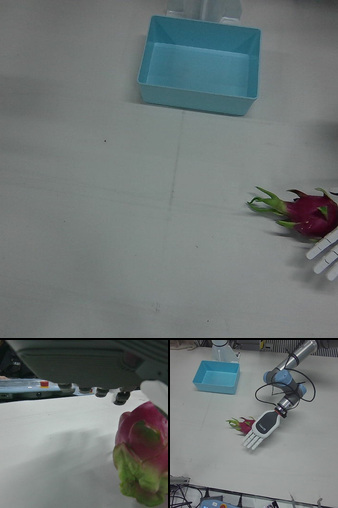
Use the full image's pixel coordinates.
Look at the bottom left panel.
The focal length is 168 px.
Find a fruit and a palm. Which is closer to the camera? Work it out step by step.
Fruit: pixel (154, 463), depth ~ 14.3 cm
Palm: pixel (96, 361), depth ~ 8.2 cm
Comparison: 8.2 < 14.3
Closer to the camera: palm
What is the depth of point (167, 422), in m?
0.150
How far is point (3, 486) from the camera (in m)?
0.181
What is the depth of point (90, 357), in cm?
7.9
